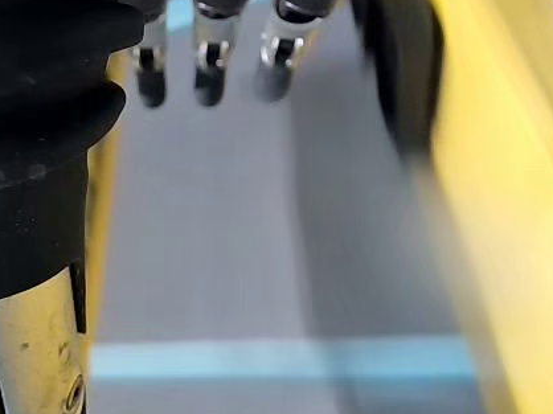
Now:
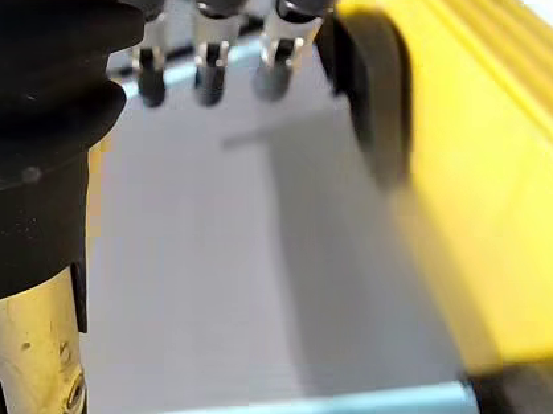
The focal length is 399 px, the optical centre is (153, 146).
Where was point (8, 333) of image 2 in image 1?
on the gripper
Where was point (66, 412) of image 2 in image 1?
on the gripper
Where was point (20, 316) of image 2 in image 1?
on the gripper
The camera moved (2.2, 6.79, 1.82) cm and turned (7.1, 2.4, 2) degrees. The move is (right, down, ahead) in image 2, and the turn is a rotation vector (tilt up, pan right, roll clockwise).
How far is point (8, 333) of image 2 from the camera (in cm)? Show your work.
Same point in image 1: it moves with the camera, so can't triangulate
Depth by eye ~ 8.4 cm
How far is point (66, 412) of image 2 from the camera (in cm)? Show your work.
Same point in image 1: it moves with the camera, so can't triangulate
Depth by eye ~ 10.0 cm
